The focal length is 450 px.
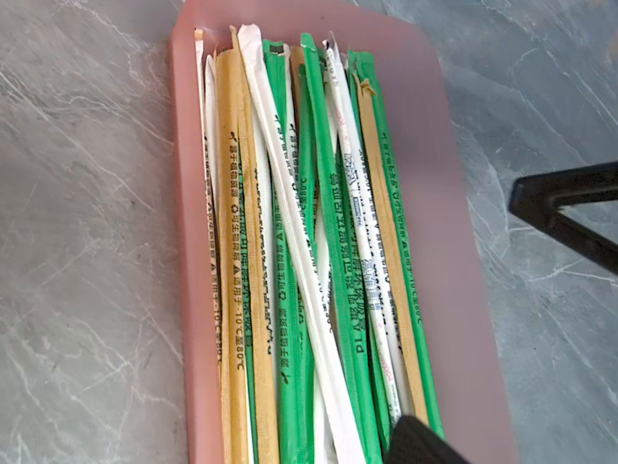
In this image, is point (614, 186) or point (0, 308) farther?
point (614, 186)

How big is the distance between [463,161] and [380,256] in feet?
0.52

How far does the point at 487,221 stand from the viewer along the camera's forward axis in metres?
0.41

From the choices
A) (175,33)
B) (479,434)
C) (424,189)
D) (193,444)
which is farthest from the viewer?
(424,189)

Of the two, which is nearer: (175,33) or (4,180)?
(4,180)

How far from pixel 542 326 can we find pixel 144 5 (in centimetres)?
37.5

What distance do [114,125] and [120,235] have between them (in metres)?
0.05

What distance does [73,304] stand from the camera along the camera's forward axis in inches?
7.14

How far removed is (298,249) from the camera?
24.8cm

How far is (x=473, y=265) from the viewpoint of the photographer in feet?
1.05

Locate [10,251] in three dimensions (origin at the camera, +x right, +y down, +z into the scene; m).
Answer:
(-0.125, 0.009, 0.166)

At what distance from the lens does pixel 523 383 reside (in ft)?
1.29

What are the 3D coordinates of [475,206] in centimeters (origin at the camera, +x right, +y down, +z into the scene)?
(12.1, -2.1, 40.2)

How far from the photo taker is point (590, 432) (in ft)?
1.44

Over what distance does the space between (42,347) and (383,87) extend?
0.902 ft

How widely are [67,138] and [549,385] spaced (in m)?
0.39

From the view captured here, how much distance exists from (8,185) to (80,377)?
8.4 cm

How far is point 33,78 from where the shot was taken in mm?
182

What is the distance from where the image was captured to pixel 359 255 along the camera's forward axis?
27.8 centimetres

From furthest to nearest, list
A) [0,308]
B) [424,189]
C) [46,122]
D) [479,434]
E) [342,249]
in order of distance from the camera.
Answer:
[424,189], [479,434], [342,249], [46,122], [0,308]

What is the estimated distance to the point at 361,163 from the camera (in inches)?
11.49

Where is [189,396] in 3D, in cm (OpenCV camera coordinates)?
(-5.7, 7.2, 21.1)

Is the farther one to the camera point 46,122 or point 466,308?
point 466,308
